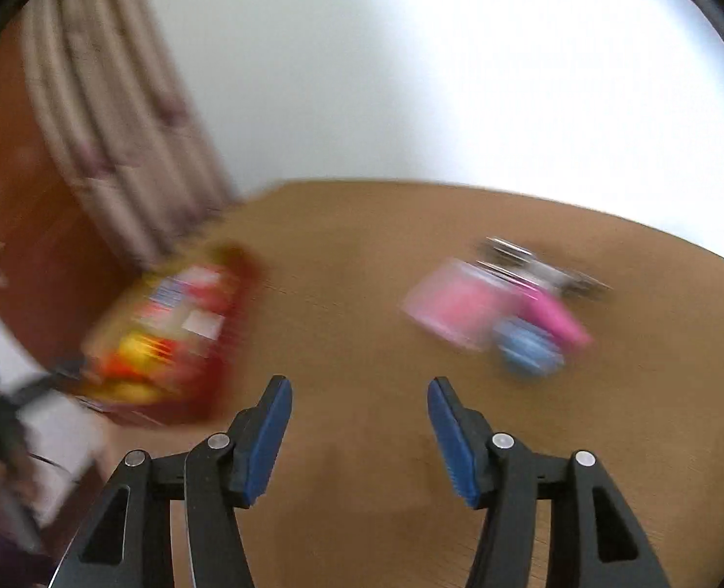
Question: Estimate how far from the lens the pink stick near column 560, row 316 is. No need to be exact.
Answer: 18 cm

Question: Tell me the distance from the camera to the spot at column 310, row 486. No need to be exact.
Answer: 16 cm

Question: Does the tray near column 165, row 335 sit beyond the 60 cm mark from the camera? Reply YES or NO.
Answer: NO

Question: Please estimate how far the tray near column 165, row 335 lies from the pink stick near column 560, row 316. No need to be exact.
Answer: 37 cm

